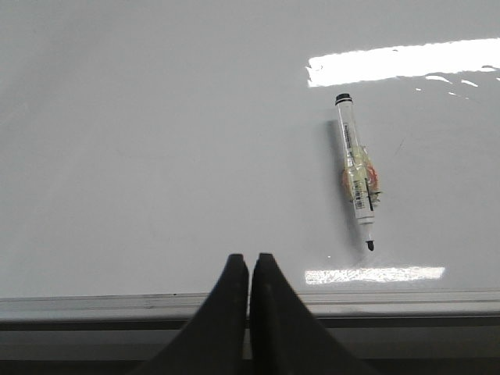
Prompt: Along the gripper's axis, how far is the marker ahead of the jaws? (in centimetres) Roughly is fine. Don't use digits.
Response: twenty centimetres

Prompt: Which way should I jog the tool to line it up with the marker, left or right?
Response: right

